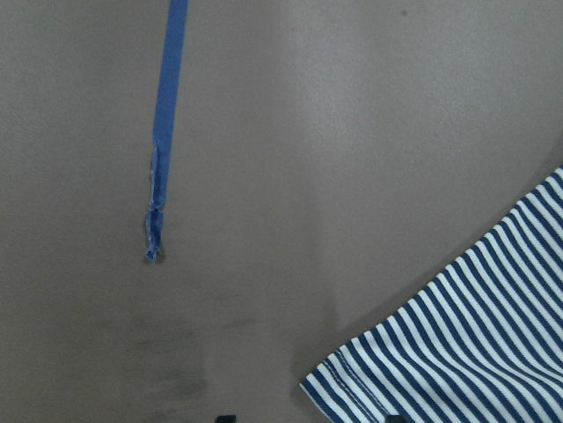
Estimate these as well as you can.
So how far away from us is the spot at pixel column 499, row 102 in this picture, in inches? Digits only. 8.4
Along the viewing direction, how far away is the spot at pixel column 348, row 288, in inches? Digits only. 7.5
Which is the more faraway one, the spot at pixel column 346, row 344 or the spot at pixel column 347, row 61? spot at pixel column 347, row 61
Measure the straight-line distance from the spot at pixel column 347, row 61 to the spot at pixel column 499, row 102. [inches] Digits only. 3.2
Report the depth value at the spot at pixel column 545, row 379. [inches] Digits only. 7.1
depth from camera for the spot at pixel column 293, row 342
[inches] Digits only. 7.3
Measure the spot at pixel column 346, row 344 to the spot at pixel column 545, row 379, straight line. [inches] Digits only. 3.5
distance the spot at pixel column 37, row 309 and the spot at pixel column 348, row 288
[inches] Digits only. 5.6
